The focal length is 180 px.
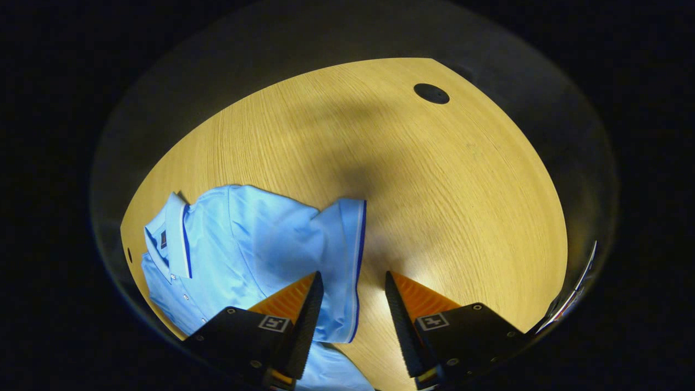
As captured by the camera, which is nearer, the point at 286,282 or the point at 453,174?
the point at 286,282

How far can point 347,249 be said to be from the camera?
138mm

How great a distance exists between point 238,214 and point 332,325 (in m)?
0.150

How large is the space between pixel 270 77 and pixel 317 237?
27.9 cm

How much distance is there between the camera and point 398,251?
0.136 meters

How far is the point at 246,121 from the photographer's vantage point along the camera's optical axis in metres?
0.190

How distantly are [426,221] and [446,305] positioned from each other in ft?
0.279

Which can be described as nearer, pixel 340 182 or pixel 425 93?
pixel 340 182

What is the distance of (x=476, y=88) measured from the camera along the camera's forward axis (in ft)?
0.675

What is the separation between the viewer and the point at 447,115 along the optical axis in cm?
18.0

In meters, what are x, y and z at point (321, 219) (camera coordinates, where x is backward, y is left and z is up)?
(-0.147, 0.022, -0.023)

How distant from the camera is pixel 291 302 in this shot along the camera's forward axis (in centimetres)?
8.8

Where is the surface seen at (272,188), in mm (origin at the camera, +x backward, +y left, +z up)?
(-159, 72, 8)

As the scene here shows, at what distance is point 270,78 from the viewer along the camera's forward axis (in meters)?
0.201

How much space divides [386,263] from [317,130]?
16.3 centimetres

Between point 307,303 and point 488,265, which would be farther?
point 488,265

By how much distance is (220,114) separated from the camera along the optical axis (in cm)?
20.2
